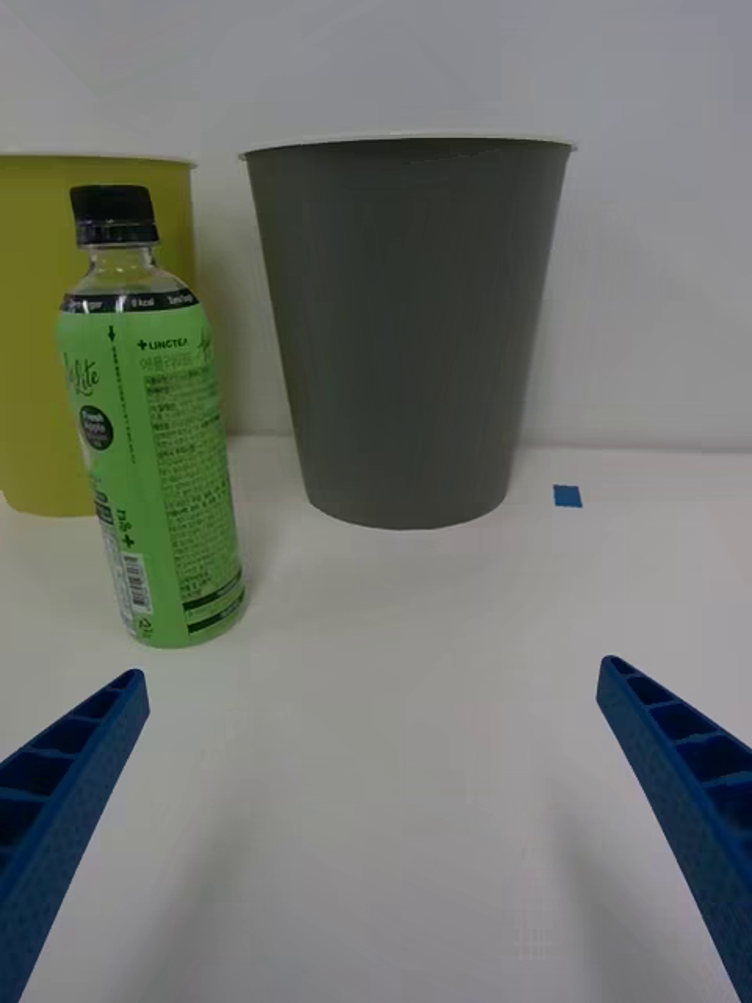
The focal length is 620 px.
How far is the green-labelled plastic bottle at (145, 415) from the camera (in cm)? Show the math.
Real span ≈ 6.1 cm
Opposite edges: (76, 426), (219, 405)
Span in the image = sqrt((219 - 76)^2 + (426 - 405)^2) = 145 px
Depth = focal length * real span / span in the image = 620 * 6.1 / 145 = 26.1 cm
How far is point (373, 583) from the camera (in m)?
0.359
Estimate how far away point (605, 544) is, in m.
0.396
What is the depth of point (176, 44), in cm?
46.3
